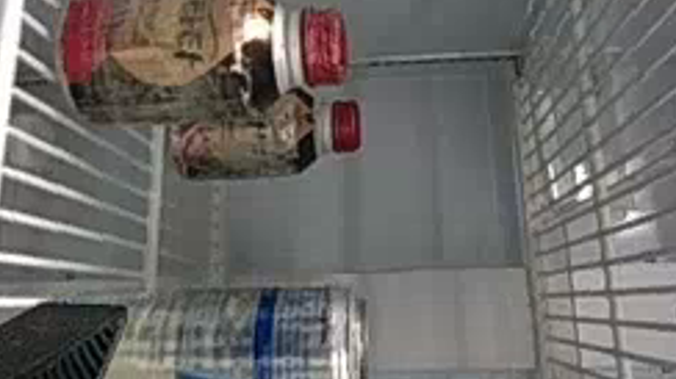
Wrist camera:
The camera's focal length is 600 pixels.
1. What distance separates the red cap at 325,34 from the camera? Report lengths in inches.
10.6
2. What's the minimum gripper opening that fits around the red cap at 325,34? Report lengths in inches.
0.8
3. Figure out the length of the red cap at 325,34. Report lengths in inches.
1.3
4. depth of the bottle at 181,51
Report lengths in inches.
10.3
